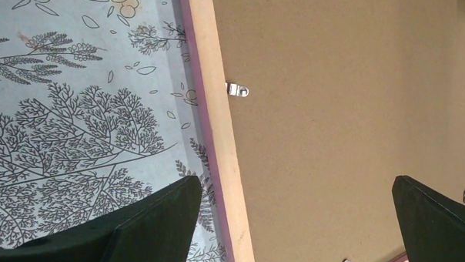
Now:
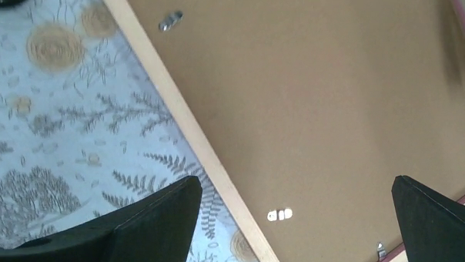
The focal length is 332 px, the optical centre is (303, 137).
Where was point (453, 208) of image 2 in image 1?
on the gripper
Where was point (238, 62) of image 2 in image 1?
[347, 32]
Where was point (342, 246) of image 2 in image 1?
[384, 237]
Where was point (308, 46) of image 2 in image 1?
[400, 37]
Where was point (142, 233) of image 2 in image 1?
on the gripper
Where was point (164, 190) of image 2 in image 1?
on the gripper
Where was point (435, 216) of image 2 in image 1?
on the gripper
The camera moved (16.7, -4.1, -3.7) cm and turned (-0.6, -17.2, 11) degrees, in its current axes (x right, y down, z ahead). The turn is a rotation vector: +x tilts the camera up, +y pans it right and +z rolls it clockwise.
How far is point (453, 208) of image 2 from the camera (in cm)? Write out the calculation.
Same point in image 1: it moves with the camera, so can't triangulate
Depth ≈ 10.0 cm
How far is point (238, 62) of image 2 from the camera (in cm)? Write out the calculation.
Same point in image 1: (347, 32)
Lens distortion: small
Corrected for the turn = (347, 32) rotated by (0.6, 17.2, -11) degrees = (432, 2)
Disparity in x = 432 - 238 = 194 px
Pixels from centre = 432 - 303 = 129 px
Depth = (focal length * move right - pixels from centre * move ahead) / disparity = (332 * 16.7 - 129 * (-3.7)) / 194 = (5544.4 - (-477.3)) / 194 = 6021.7 / 194 = 31.0 cm
